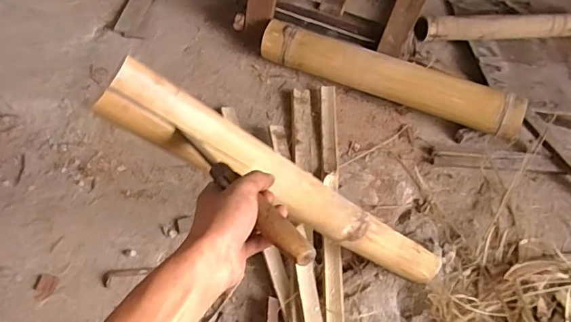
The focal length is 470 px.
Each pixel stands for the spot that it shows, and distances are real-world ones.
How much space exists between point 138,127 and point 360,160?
584 mm

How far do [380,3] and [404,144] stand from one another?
1.679 feet

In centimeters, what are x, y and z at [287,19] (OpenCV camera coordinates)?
(0.6, -33.4, 110.8)

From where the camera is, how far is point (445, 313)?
2.721 ft

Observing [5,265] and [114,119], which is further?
[5,265]

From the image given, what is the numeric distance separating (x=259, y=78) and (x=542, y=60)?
71.5 cm

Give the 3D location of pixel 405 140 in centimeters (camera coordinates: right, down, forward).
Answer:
(26.6, -4.6, 103.6)

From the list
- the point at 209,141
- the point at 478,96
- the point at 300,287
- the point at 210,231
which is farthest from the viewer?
the point at 478,96

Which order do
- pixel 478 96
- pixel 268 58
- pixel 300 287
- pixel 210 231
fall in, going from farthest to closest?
pixel 268 58 > pixel 478 96 > pixel 300 287 > pixel 210 231

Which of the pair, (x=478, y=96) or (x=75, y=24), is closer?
(x=478, y=96)

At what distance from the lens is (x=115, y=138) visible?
3.338 feet

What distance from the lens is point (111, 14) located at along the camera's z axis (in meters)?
1.220

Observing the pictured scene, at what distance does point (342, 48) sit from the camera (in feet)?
3.394

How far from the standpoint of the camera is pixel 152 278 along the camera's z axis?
357 mm

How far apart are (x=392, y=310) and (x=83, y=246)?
58.9 centimetres

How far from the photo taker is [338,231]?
28.40 inches

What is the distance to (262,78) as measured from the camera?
1117mm

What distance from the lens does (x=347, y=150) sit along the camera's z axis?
1.010 meters

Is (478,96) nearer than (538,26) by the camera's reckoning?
Yes

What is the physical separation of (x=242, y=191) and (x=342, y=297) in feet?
1.618

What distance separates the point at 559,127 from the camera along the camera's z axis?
111.2cm

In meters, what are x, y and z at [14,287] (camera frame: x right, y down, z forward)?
(-0.475, 0.222, 0.822)

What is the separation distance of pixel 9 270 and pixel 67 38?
58.1cm
